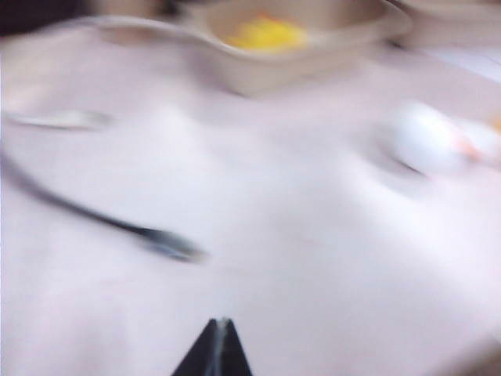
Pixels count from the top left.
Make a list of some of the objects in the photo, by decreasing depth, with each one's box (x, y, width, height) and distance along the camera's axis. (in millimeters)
- beige plastic bin: [189, 0, 222, 95], 376 mm
- beige plastic bin: [394, 0, 107, 47], 338 mm
- yellow object: [226, 16, 79, 33], 312 mm
- white round object: [457, 119, 44, 46], 281 mm
- white round object: [391, 102, 78, 72], 228 mm
- black cable: [1, 150, 204, 111], 193 mm

